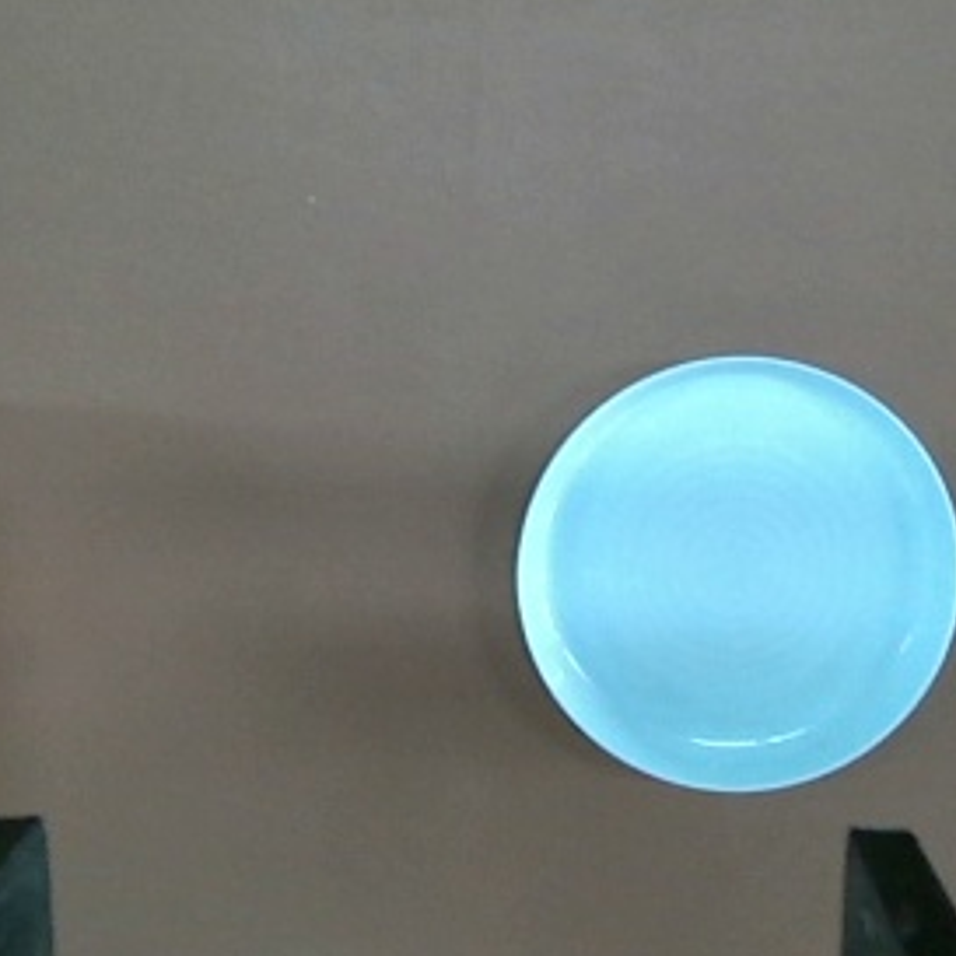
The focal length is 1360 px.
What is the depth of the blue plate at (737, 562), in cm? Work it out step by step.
Physical size ≈ 18.3 cm
Opposite edges: (740, 358), (740, 789)
Size in the image = 789 - 358 = 431 px
Distance from the camera = focal length * physical size / size in the image = 1360 * 18.3 / 431 = 57.7 cm
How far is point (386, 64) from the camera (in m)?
0.566
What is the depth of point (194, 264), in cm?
57.3
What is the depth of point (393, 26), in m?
0.565
